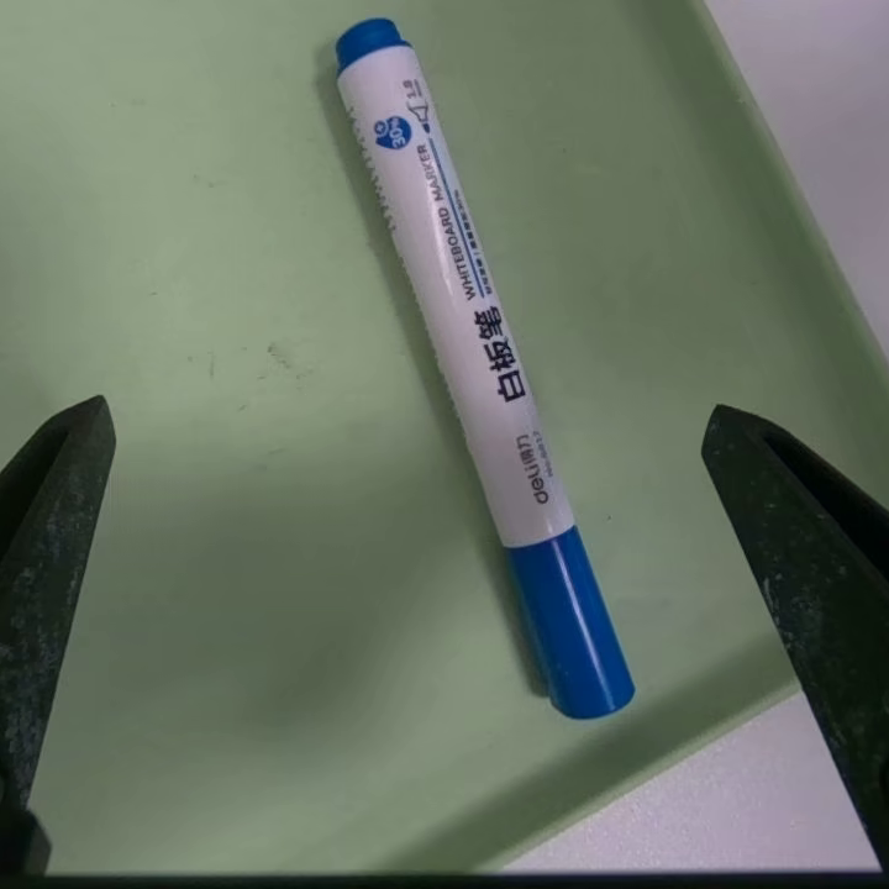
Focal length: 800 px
need width of the blue cap at x=573, y=640
Measure in inches. Just the number. 0.6
What would the blue cap at x=573, y=640 measure tip to tip in inches? Just the number. 1.5
